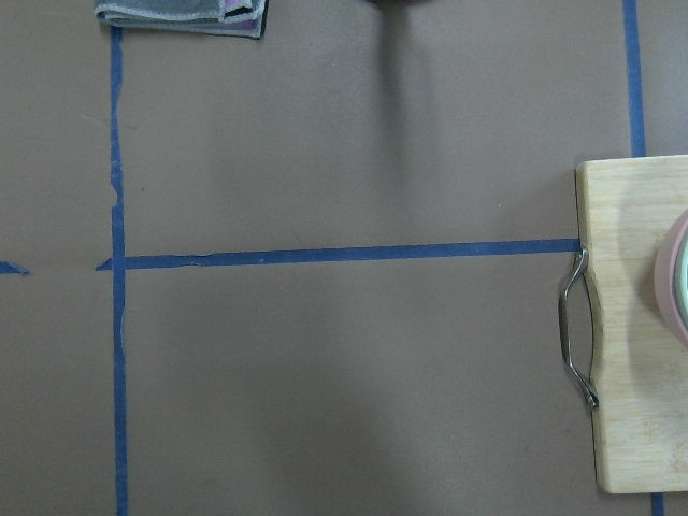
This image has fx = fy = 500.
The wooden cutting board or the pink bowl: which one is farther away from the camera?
the wooden cutting board
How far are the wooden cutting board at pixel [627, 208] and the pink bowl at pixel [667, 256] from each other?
approximately 6.0 centimeters
